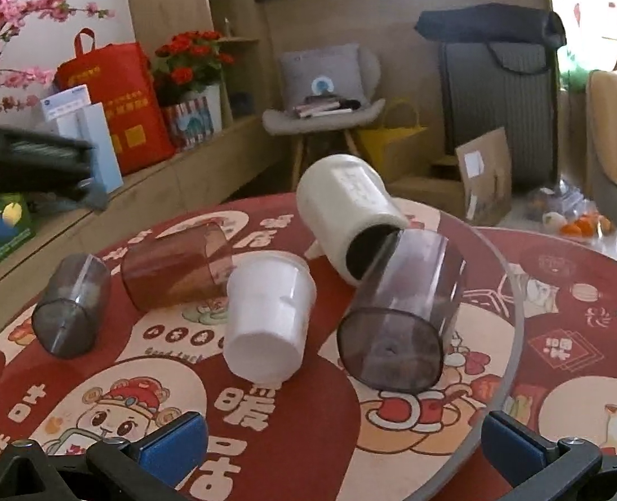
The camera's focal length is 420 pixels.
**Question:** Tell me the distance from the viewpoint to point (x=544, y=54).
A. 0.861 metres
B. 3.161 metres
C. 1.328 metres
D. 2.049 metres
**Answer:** C.

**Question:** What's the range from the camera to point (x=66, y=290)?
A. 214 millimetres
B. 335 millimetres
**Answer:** B.

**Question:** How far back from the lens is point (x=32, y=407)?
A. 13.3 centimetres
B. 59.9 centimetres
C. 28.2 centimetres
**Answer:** C.

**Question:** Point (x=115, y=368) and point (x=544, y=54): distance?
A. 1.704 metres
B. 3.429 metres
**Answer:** A.

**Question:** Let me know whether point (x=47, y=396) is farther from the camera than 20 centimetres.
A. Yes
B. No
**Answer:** A.

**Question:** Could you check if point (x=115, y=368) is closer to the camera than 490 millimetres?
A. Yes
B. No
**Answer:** A.

